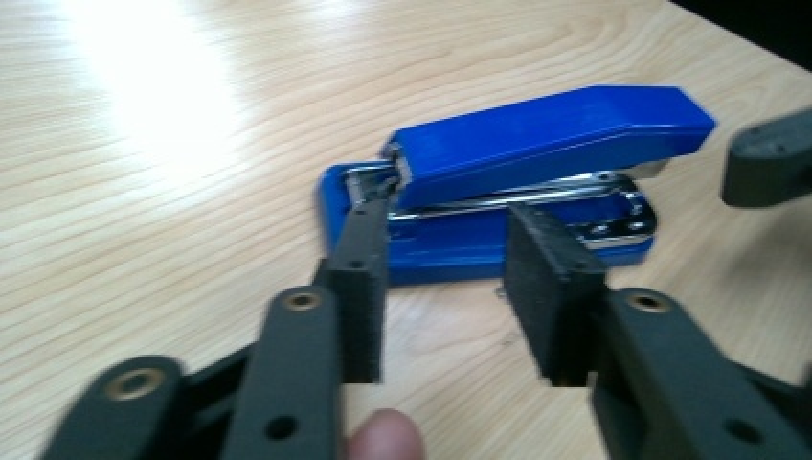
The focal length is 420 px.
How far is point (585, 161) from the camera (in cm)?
13.5
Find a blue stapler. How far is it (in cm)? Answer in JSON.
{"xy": [554, 152], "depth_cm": 12.9}
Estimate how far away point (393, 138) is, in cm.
13.4
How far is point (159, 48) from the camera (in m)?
0.194
